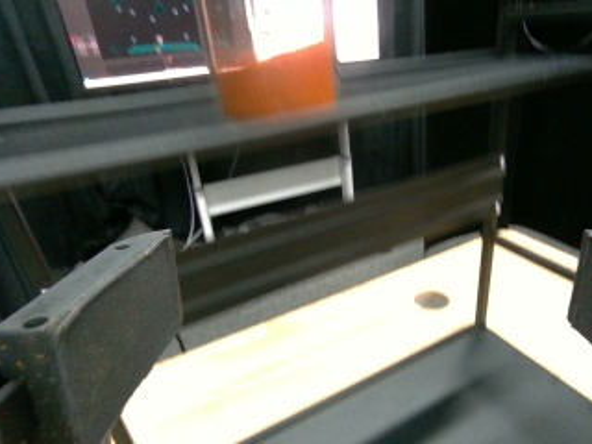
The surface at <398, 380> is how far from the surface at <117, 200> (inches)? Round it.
roughly 72 in
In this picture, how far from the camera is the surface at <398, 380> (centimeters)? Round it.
Roughly 35 cm from the viewpoint.
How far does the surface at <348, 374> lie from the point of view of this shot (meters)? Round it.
Estimated at 0.37 m.
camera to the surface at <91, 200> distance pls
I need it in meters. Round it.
Looks like 2.02 m.
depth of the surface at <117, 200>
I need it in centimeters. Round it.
Looks like 192 cm.
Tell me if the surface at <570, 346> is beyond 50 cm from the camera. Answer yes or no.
No.
